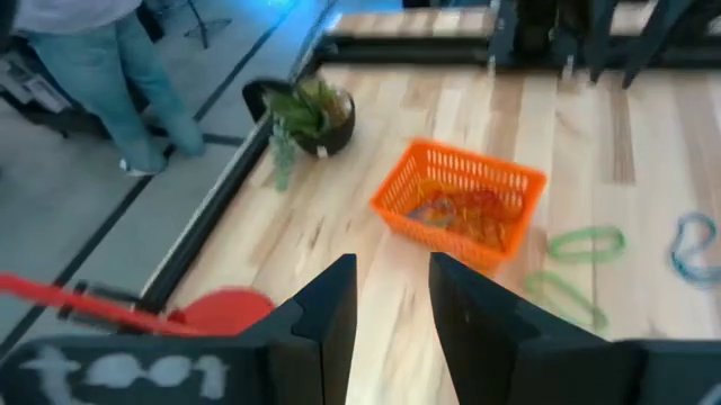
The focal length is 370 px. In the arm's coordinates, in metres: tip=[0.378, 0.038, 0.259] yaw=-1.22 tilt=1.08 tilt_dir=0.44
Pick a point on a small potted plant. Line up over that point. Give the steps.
Small potted plant: pixel (311, 107)
Spot straight below the gripper: below the image
Gap right in the image: about -0.103 m
Gap up in the image: about 0.337 m
Image right, in the arm's axes = (cos(yaw), sin(yaw)) = (cos(-1.22), sin(-1.22)) = (0.344, -0.939)
Image up, in the arm's axes = (-sin(yaw), cos(yaw)) = (0.939, 0.344)
Move = gap right * image right + gap up * image up = -0.103 * (0.344, -0.939) + 0.337 * (0.939, 0.344) = (0.281, 0.213) m
New position = tip + move = (0.378, 0.038) + (0.281, 0.213) = (0.659, 0.251) m
Length of the move = sqrt(0.281^2 + 0.213^2) = 0.353 m
Lined up already (within 0.02 m)? 0.353 >= 0.02, so no
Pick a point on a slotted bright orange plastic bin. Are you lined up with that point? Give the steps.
Slotted bright orange plastic bin: pixel (466, 170)
Spot straight below the gripper: below the image
Gap right in the image: about 0.075 m
Gap up in the image: about 0.255 m
Image right, in the arm's axes = (cos(yaw), sin(yaw)) = (cos(-1.22), sin(-1.22)) = (0.344, -0.939)
Image up, in the arm's axes = (-sin(yaw), cos(yaw)) = (0.939, 0.344)
Move = gap right * image right + gap up * image up = 0.075 * (0.344, -0.939) + 0.255 * (0.939, 0.344) = (0.265, 0.017) m
New position = tip + move = (0.378, 0.038) + (0.265, 0.017) = (0.643, 0.055) m
Length of the move = sqrt(0.265^2 + 0.017^2) = 0.266 m
Lined up (within 0.02 m)? 0.266 >= 0.02, so no
